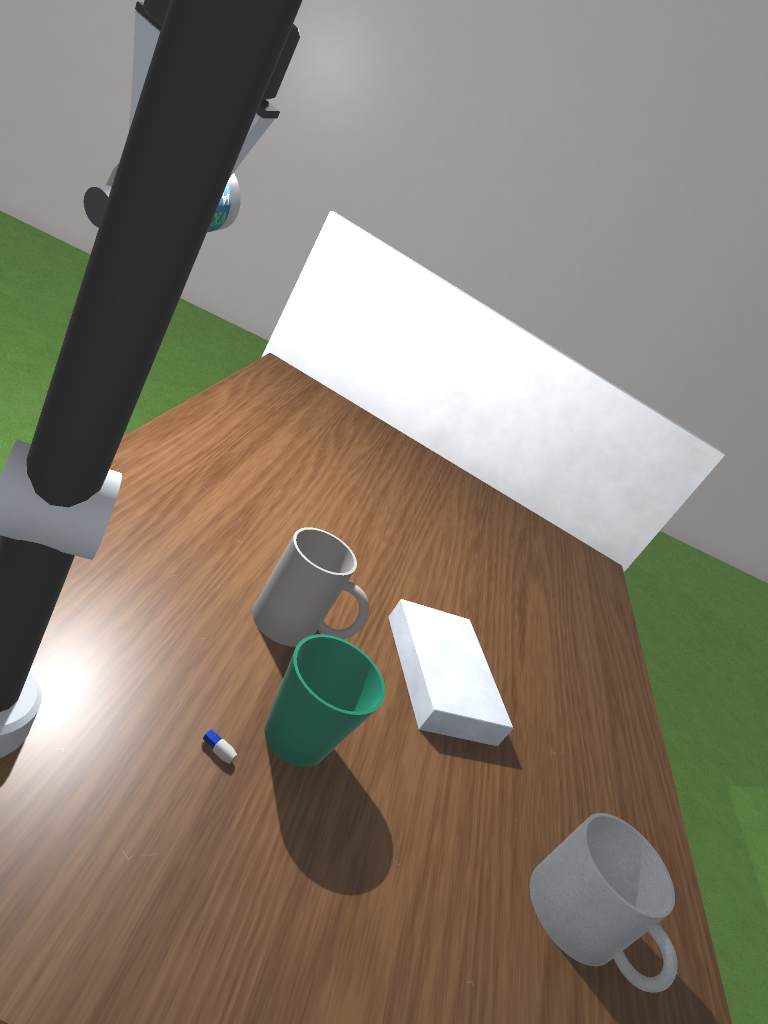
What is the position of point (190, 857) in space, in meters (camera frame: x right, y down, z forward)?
(-0.132, 0.235, 0.483)

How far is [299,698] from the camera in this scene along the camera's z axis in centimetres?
55.2

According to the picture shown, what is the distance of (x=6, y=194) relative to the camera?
2.99 m

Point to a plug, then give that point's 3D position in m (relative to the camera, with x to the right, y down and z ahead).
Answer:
(220, 747), at (-0.128, 0.184, 0.554)

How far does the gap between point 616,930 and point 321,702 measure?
293mm

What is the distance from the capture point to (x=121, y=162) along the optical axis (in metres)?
0.28

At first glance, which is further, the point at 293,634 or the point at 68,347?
the point at 293,634

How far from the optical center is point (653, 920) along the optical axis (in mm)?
548

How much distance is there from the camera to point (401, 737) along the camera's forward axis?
68.0 centimetres

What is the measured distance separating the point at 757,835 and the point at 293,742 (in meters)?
2.09

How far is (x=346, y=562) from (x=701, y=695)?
7.907ft

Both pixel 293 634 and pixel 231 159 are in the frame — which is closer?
pixel 231 159

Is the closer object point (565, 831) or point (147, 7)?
point (147, 7)

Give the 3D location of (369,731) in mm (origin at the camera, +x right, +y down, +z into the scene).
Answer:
(-14, 206, 665)

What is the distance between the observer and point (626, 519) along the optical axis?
132.7cm

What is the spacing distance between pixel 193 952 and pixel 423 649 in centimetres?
38.0

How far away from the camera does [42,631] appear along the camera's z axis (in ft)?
1.44

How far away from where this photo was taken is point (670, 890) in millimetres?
581
